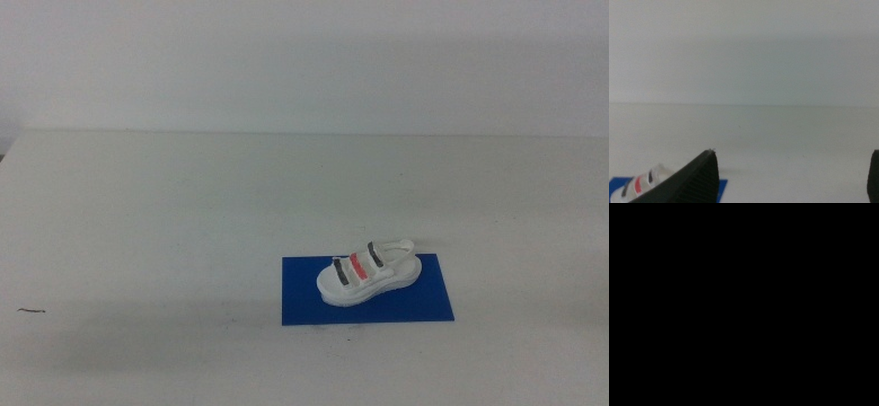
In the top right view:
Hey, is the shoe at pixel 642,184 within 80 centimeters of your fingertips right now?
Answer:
Yes.
